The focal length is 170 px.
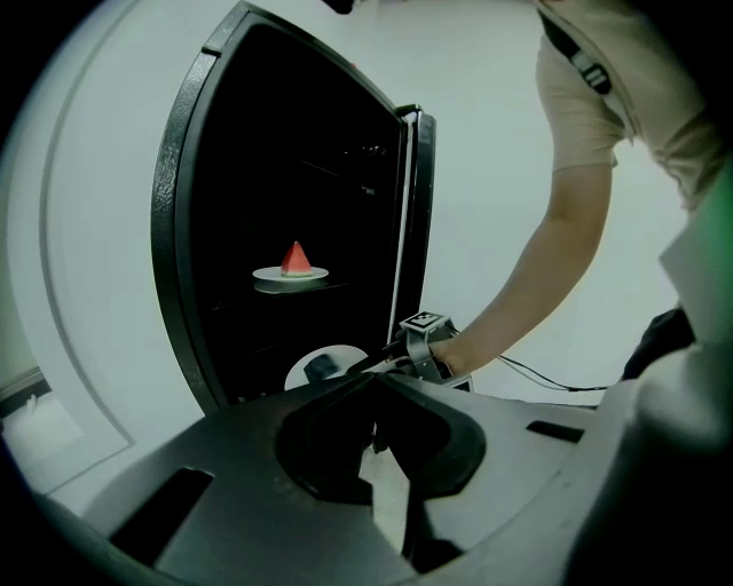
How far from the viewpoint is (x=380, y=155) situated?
0.29 meters

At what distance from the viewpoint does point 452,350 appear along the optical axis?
21.9cm

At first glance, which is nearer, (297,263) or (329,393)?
(329,393)

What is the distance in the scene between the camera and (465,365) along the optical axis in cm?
20.7

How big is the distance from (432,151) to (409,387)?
1.307 ft

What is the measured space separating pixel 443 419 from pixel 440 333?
8.96 inches

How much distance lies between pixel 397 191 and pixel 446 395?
347mm

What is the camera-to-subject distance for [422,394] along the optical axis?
0.08m

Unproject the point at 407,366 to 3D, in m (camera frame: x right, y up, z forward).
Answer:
(0.054, -0.109, 0.237)

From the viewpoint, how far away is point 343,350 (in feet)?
1.04

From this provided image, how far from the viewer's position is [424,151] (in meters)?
0.28

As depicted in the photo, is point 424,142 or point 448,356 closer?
point 448,356

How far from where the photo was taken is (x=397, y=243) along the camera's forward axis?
35.8 cm

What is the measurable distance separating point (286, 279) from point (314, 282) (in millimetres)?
49

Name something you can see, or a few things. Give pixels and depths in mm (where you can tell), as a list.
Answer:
- watermelon plate [291,271]: 289 mm
- cable [565,387]

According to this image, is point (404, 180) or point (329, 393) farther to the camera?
point (404, 180)

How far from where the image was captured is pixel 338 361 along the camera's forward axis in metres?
0.30

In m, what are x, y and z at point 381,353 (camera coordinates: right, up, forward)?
(0.018, -0.095, 0.259)
